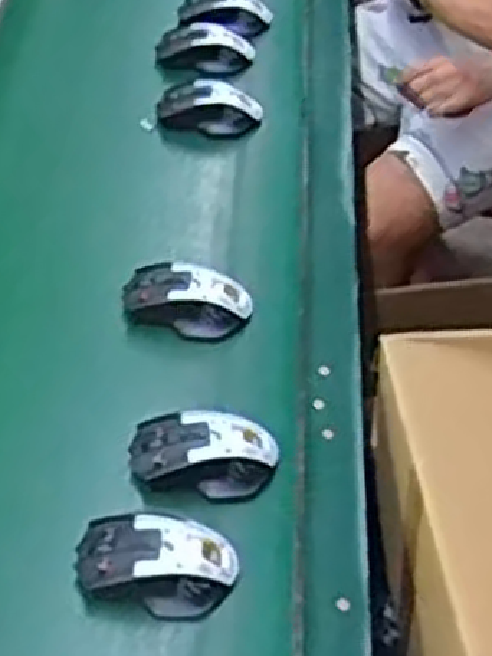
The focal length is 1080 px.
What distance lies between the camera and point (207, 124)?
1.204 meters

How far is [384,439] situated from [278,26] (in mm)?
609

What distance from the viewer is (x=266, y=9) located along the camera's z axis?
4.544 ft

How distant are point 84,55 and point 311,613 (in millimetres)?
746

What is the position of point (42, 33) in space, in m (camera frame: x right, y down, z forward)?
(-0.254, -0.368, 1.315)

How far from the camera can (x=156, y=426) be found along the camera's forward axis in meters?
0.902

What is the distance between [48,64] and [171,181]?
24.2 centimetres

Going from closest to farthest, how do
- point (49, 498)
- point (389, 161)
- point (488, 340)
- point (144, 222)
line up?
point (49, 498)
point (488, 340)
point (144, 222)
point (389, 161)

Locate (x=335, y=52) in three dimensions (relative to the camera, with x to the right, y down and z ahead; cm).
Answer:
(10.8, -32.9, 128.0)

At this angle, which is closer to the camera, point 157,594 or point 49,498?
point 157,594

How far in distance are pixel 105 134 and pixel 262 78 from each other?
0.677 ft

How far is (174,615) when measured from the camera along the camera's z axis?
0.810m

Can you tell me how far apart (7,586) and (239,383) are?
26.2 centimetres

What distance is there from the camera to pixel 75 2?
1.384m

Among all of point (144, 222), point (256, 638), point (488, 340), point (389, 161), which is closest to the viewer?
point (256, 638)

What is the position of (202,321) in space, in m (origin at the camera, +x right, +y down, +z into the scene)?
(-0.041, -0.007, 0.999)

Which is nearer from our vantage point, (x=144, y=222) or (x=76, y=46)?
(x=144, y=222)

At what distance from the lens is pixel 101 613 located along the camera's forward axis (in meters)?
0.815

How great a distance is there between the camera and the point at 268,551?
2.810ft

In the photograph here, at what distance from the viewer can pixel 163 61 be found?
51.03 inches

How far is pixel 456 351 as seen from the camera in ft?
3.179

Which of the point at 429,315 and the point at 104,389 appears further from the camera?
the point at 429,315

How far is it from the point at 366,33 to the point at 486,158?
33.5 cm
